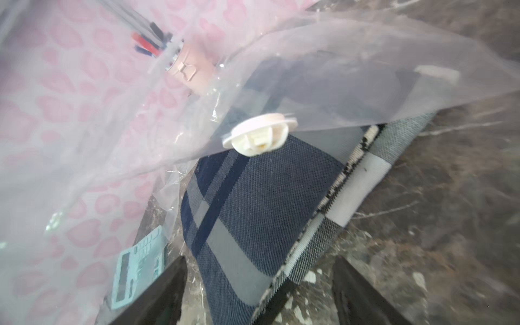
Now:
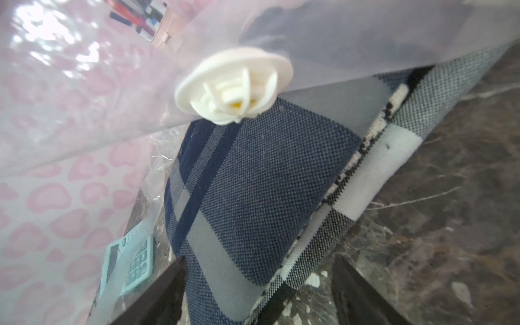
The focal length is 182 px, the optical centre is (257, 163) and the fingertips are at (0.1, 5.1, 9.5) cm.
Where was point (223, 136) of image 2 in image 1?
[238, 158]
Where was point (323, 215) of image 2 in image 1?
[318, 222]
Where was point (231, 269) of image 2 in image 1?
[246, 264]
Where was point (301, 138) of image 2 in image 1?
[300, 163]
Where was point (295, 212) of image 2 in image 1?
[296, 218]
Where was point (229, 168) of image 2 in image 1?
[243, 184]
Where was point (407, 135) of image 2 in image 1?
[379, 161]
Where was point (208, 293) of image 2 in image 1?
[227, 284]
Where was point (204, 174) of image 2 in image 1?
[222, 188]
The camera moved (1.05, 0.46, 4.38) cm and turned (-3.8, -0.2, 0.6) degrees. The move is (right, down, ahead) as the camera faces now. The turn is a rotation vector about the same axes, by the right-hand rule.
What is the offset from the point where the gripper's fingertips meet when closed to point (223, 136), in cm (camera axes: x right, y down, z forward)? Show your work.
In image 1: (238, 158)
Lens distortion: small
Without the rotation = (238, 158) rotated by (3.8, 0.2, -0.6) degrees = (238, 146)
Disparity in x = 238 - 223 = 15 px
Pixels from centre = 238 - 257 = -19 px
Depth = (focal length × move right - pixels from centre × move ahead) / disparity = (182 × 1.05 - (-19) × 4.38) / 15 = (191.1 - (-83.22)) / 15 = 274.32 / 15 = 18.3 cm
Right of the camera ≈ -3.4 cm
Down from the camera ≈ -2.5 cm
From the fingertips = (right, down, depth) - fingertips = (-3.4, -2.5, 18.3) - (0.1, 5.1, 9.5) = (-3.5, -7.6, 8.8) cm
Is that point where the fingertips would close? no
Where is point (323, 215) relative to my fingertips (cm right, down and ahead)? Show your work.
In image 1: (318, 222)
Lens distortion: small
Without the rotation = (318, 222) rotated by (3.8, 0.2, -0.6) degrees = (318, 208)
Disparity in y = 208 - 215 = -7 px, too small to triangulate
Depth by eye ≈ 15.2 cm
Right of the camera ≈ 5.5 cm
Down from the camera ≈ 4.1 cm
From the fingertips = (right, down, depth) - fingertips = (5.5, 4.1, 15.2) - (0.1, 5.1, 9.5) = (5.4, -1.0, 5.7) cm
Is that point where the fingertips would close? no
